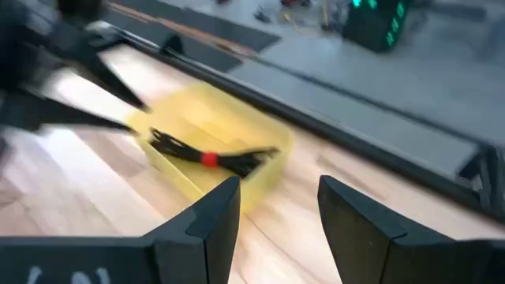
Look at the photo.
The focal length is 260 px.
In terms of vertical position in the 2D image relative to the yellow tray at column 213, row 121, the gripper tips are further down.
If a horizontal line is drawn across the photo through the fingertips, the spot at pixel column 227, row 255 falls below it.
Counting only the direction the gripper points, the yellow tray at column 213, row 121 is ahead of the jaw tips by 11.7 inches.
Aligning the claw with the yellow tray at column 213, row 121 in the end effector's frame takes 3.1 inches left and 2.1 inches down.
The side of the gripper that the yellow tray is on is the left.
